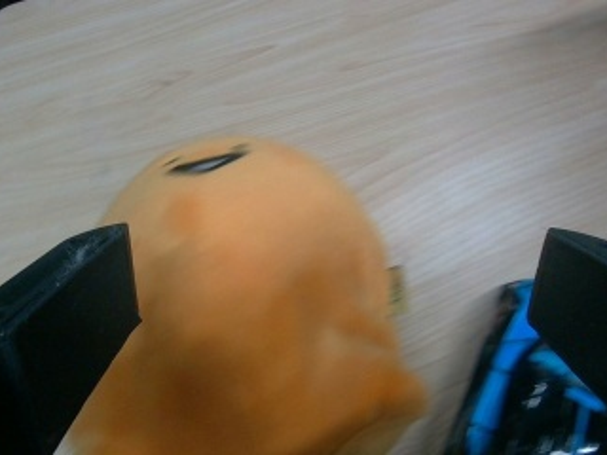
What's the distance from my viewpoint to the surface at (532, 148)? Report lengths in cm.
26.2 centimetres

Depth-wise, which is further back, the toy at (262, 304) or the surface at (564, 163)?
the surface at (564, 163)

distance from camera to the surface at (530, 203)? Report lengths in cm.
24.0 centimetres

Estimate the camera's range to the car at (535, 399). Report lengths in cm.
16.2 centimetres

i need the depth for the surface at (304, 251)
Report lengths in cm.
13.5 centimetres

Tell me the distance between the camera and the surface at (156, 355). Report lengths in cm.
11.6 centimetres

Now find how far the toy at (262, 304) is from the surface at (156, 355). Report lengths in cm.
3.3 centimetres

